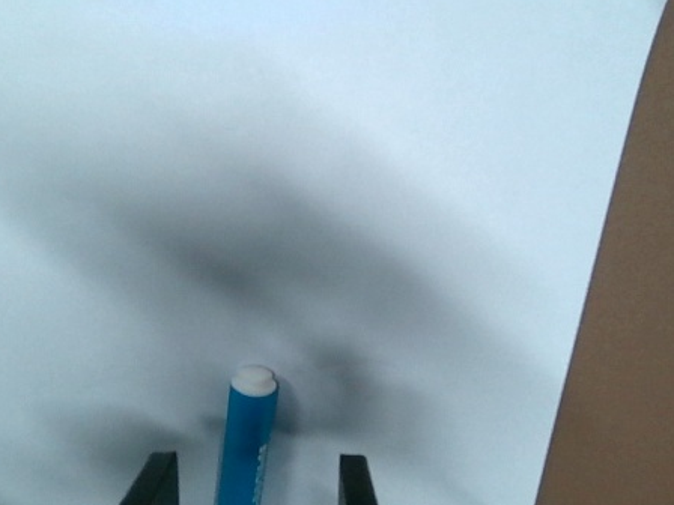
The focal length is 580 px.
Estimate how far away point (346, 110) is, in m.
0.183
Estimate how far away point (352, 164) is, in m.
0.187
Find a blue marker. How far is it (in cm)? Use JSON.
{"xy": [255, 388], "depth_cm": 19.4}
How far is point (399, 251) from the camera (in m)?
0.193
